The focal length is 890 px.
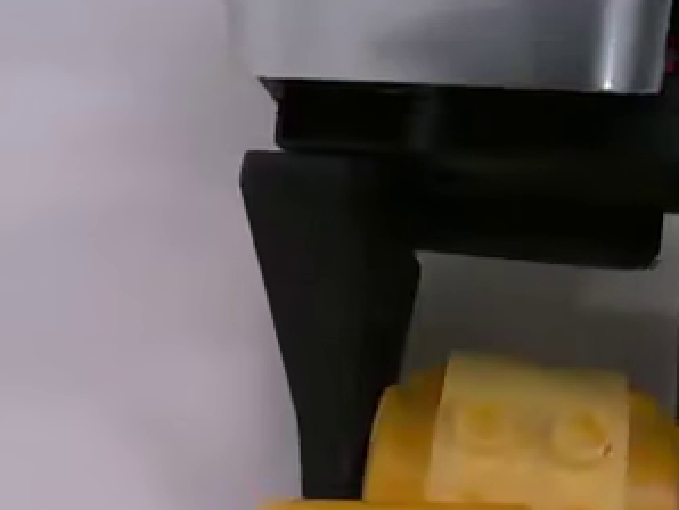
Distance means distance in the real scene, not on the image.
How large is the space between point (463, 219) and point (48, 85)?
16.5 cm

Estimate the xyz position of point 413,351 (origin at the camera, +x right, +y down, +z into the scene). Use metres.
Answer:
(0.017, 0.022, 0.204)

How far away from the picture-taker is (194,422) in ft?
0.649

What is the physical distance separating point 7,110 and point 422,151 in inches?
6.91

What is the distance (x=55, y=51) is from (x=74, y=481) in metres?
0.150

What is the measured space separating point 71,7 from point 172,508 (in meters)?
0.183

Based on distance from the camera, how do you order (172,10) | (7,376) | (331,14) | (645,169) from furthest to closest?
(172,10)
(7,376)
(645,169)
(331,14)

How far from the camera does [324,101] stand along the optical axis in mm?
140

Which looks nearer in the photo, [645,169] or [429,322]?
[645,169]

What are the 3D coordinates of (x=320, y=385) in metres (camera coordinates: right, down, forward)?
(-0.003, 0.022, 0.147)

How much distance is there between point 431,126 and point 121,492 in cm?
10.6

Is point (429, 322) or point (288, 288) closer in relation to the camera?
point (288, 288)

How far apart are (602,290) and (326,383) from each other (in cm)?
9.2

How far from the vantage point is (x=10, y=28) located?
0.298 metres

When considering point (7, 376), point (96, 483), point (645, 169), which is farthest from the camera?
point (7, 376)

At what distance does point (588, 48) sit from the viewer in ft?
0.293

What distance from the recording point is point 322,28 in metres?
0.095

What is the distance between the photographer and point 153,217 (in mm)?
239

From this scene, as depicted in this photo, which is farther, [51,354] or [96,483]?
[51,354]

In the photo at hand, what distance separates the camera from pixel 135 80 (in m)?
0.276

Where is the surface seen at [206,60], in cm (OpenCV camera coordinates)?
(-4.0, -5.7, 27.8)

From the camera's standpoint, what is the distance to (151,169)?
0.823 feet

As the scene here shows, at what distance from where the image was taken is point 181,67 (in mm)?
278
